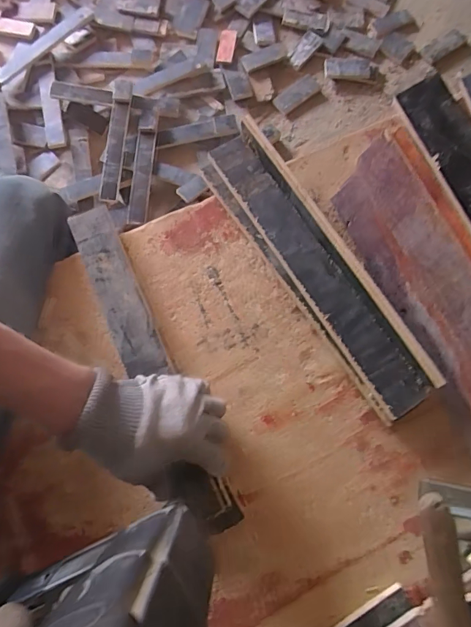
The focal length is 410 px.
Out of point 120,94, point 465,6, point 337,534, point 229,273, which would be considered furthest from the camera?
point 465,6

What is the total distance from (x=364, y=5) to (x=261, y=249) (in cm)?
134.8

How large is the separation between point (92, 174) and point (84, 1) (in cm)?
71.0

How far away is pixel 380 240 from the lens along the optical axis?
0.467m

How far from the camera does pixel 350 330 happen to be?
17.32 inches

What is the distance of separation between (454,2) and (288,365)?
1.585m

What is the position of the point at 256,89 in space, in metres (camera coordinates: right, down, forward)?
(0.066, -0.706, 1.288)

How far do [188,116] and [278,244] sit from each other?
1.001 meters

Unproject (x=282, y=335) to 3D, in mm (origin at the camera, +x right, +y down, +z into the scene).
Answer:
(55, 26, 471)

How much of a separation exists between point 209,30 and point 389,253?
1265 mm

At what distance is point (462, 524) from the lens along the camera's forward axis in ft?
1.340

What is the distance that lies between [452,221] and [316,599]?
400mm

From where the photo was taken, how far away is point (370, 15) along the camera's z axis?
51.58 inches

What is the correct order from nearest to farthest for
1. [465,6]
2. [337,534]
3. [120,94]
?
[337,534]
[120,94]
[465,6]

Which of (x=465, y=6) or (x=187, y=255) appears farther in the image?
(x=465, y=6)

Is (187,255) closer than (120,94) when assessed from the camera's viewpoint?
Yes

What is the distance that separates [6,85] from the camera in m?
1.292

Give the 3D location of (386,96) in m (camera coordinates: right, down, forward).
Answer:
(0.472, -0.678, 1.273)

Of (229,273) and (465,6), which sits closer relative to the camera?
(229,273)

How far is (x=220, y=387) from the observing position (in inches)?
18.03

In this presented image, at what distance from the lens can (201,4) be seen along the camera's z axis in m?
1.397

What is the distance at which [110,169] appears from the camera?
1.203 meters

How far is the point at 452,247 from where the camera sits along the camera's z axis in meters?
0.404
